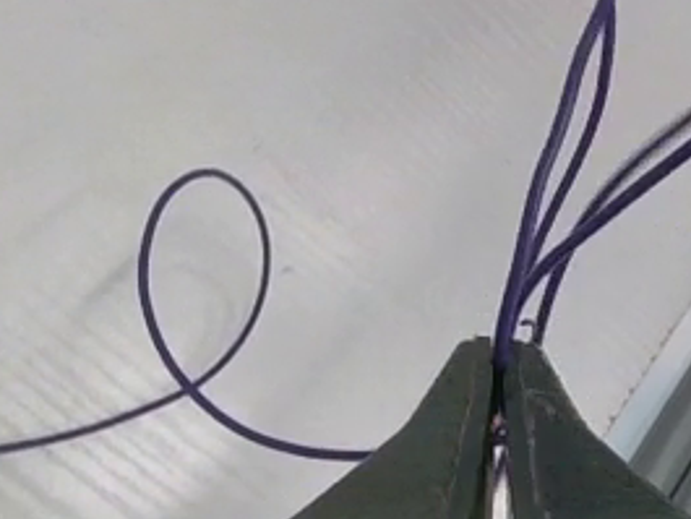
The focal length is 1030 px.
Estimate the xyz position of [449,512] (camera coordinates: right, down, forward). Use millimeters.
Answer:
(8, 21, 85)

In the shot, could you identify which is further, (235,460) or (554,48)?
(554,48)

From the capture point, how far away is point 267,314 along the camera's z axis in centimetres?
28.2

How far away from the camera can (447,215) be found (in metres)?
0.305

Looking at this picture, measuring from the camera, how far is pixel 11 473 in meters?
0.254

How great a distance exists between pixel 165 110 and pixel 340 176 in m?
0.051

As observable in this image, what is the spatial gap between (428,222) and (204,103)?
72mm

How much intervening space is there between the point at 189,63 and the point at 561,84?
0.120 m

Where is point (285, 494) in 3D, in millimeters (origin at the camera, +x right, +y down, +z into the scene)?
(-17, 61, 271)

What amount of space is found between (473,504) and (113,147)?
0.701 ft

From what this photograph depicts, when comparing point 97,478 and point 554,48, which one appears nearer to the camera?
point 97,478

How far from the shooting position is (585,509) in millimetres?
82

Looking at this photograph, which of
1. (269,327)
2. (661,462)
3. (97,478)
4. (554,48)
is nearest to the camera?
(97,478)

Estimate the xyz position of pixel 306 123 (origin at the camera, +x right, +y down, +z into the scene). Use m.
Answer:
(-0.013, -0.039, 0.299)

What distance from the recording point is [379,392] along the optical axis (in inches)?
11.20

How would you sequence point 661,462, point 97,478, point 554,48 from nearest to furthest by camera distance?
point 97,478
point 661,462
point 554,48

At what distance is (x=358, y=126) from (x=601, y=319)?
3.76 inches

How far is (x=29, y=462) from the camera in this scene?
0.256 m

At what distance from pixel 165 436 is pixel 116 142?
0.079m

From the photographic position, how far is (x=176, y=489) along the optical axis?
0.865 feet

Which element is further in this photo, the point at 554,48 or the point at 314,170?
the point at 554,48

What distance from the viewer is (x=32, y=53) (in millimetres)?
282

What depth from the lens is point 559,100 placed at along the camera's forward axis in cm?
32.8
